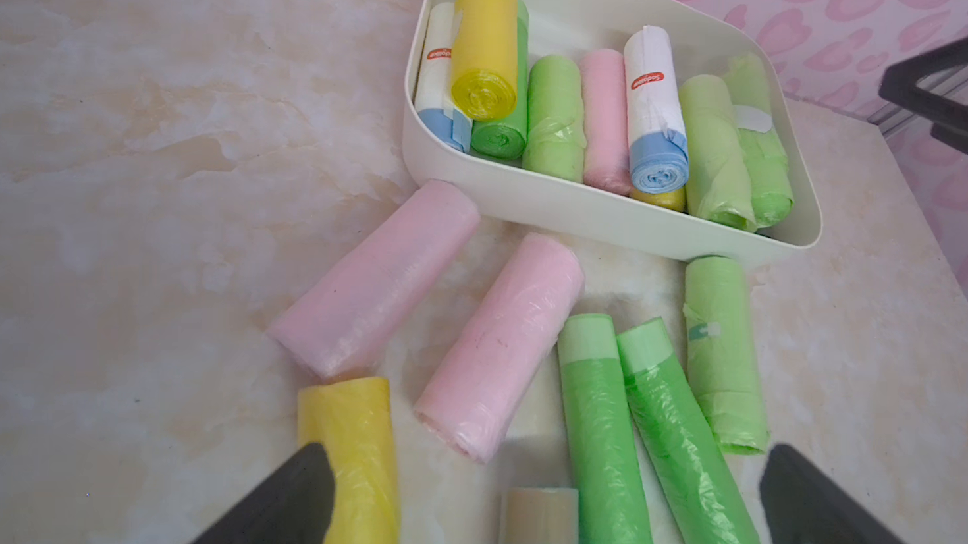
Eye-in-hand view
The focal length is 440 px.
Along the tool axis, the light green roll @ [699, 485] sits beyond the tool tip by 11 cm.
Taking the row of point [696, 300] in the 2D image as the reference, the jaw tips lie below it.
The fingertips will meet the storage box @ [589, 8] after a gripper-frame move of 4 cm right, 6 cm up and 44 cm forward.
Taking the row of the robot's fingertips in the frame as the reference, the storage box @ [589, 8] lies above it.
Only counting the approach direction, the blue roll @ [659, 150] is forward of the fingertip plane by 26 cm.
